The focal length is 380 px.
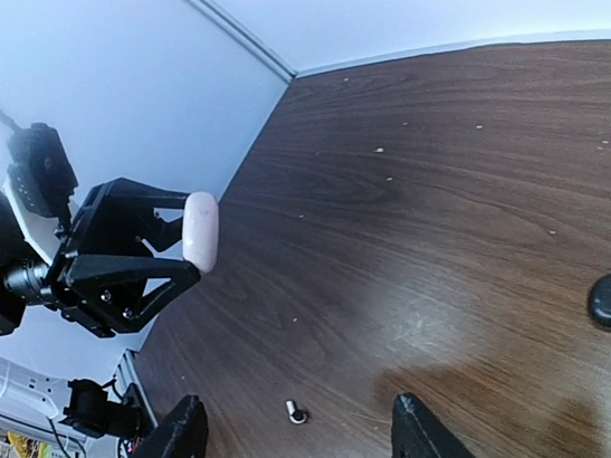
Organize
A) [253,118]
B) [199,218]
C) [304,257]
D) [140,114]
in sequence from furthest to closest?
1. [253,118]
2. [140,114]
3. [304,257]
4. [199,218]

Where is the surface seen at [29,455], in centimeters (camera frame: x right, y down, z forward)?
(-80.2, 68.1, 77.1)

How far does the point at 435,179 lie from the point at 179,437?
14.73 inches

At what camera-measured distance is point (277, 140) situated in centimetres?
69.2

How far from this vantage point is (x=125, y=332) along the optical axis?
23.1cm

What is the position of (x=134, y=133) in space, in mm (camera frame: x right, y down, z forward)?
(-333, -185, 672)

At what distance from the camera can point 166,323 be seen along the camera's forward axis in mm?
672

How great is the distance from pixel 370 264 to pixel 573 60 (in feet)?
1.060

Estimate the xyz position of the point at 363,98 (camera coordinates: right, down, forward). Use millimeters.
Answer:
(91, -200, 557)

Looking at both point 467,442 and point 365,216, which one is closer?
point 467,442

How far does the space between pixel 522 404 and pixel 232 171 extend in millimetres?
707

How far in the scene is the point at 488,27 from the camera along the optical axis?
0.409 meters

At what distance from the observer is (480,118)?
14.88 inches

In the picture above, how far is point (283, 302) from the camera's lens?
472mm

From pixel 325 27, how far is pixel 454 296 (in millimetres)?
512

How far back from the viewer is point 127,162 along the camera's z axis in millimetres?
675

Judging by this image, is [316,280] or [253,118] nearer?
[316,280]

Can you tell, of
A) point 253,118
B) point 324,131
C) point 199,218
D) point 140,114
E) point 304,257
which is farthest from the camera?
point 253,118

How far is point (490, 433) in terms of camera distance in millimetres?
235

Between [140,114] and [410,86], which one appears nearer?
[410,86]

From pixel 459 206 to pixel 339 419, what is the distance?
0.238 m

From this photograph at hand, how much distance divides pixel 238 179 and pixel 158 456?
691 millimetres

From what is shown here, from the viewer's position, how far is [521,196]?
308mm
